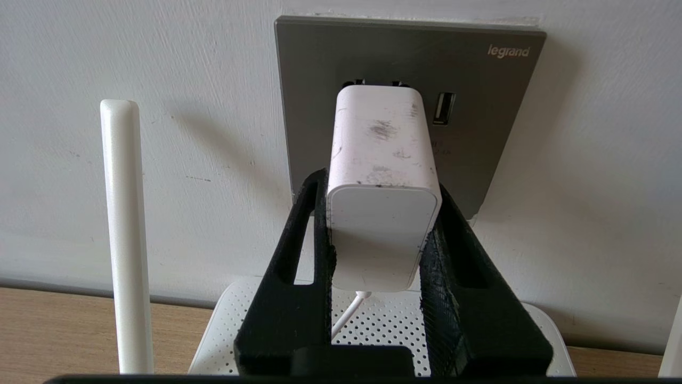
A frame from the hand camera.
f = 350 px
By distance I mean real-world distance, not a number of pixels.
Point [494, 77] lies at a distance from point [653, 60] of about 65 mm.
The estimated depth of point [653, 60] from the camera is 134 mm.
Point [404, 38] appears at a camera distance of 123 mm.
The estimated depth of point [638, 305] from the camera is 232 mm.
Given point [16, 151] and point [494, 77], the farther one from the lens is point [16, 151].
